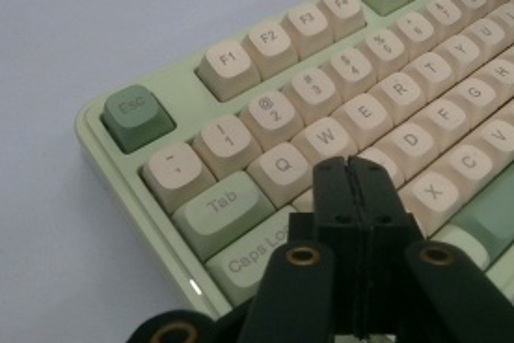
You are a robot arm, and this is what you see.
Taking the keyboard seen at x=444, y=69 as the fixed target, in which direction, right or left, must the green Esc key travel within the frame?
right
Quick one: in the image, is the keyboard seen at x=444, y=69 down or up from the green Esc key?
up
Is the green Esc key less than 0.8 cm in width? (Y/N)
N
